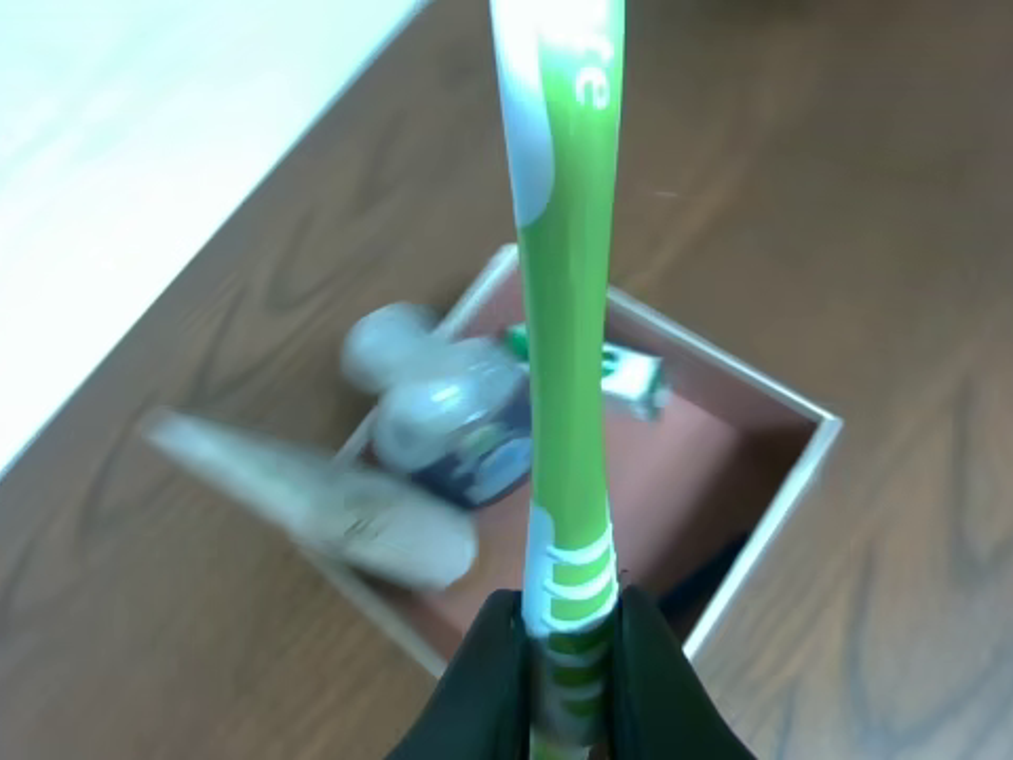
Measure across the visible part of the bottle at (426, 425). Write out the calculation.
Real size ≈ 7.2 cm
Edge pixels: (403, 473), (470, 339)
Apparent size = sqrt((470 - 403)^2 + (473 - 339)^2) = 150 px
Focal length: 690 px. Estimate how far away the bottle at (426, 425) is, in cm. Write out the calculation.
Depth = focal length * real size / apparent size = 690 * 7.2 / 150 = 33.1 cm
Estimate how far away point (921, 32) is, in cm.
47.5
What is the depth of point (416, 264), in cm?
50.2
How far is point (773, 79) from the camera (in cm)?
49.0
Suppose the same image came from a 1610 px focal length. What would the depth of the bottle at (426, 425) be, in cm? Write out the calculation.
Depth = focal length * real size / apparent size = 1610 * 7.2 / 150 = 77.3 cm
